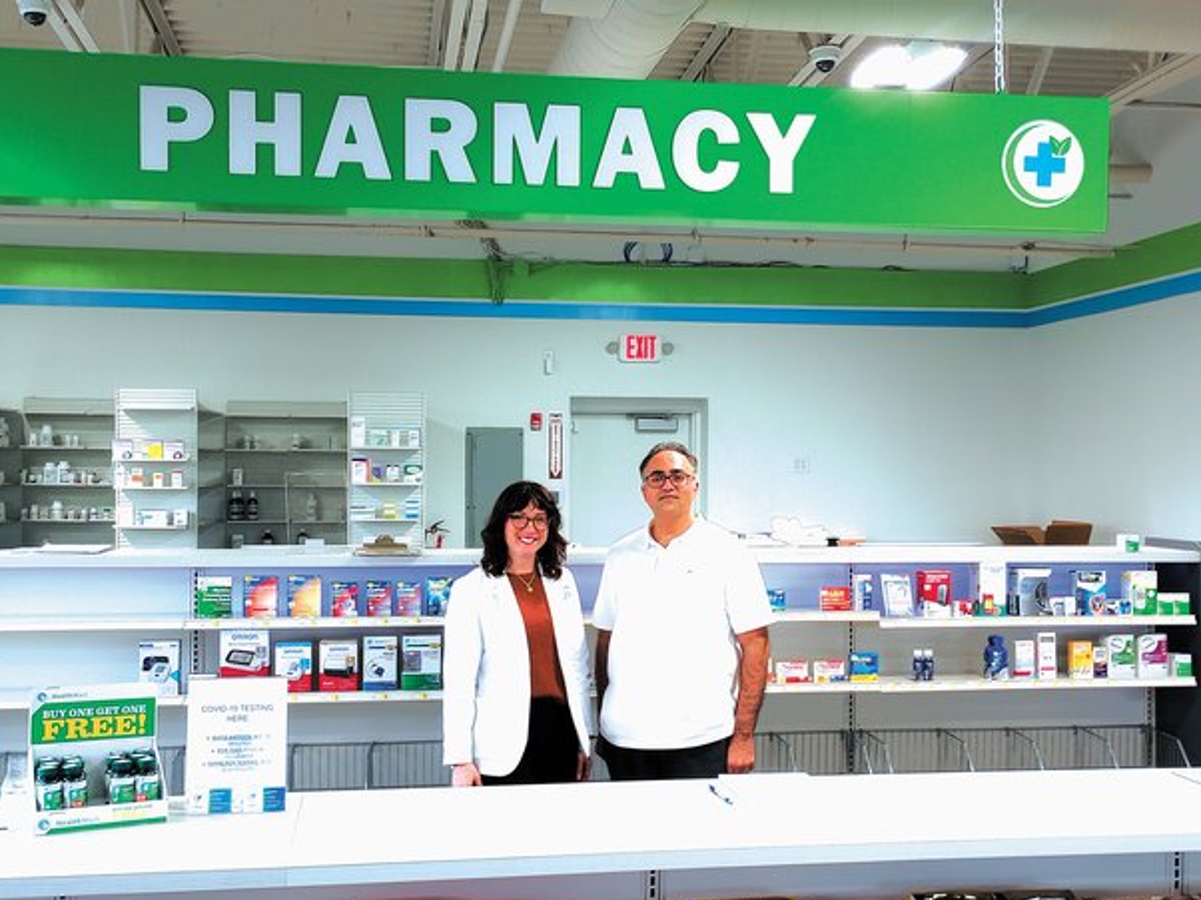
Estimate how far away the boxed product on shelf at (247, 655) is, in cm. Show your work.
Opposite edges: (219, 652), (270, 652)
Real size ≈ 23.4 cm
Apparent size = 270 - 219 = 51 px
Focal length ≈ 1130 px
Distance = focal length · real size / apparent size = 1130 · 23.4 / 51 = 518.5 cm
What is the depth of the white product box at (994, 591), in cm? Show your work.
Opposite edges: (991, 561), (991, 615)
Real size ≈ 27.1 cm
Apparent size = 615 - 561 = 54 px
Distance = focal length · real size / apparent size = 1130 · 27.1 / 54 = 567.1 cm
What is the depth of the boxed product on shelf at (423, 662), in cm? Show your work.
Opposite edges: (420, 633), (420, 691)
Real size ≈ 26.4 cm
Apparent size = 691 - 633 = 58 px
Distance = focal length · real size / apparent size = 1130 · 26.4 / 58 = 514.3 cm
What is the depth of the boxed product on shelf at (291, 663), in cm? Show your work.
Opposite edges: (294, 640), (294, 693)
Real size ≈ 23.7 cm
Apparent size = 693 - 640 = 53 px
Distance = focal length · real size / apparent size = 1130 · 23.7 / 53 = 505.3 cm
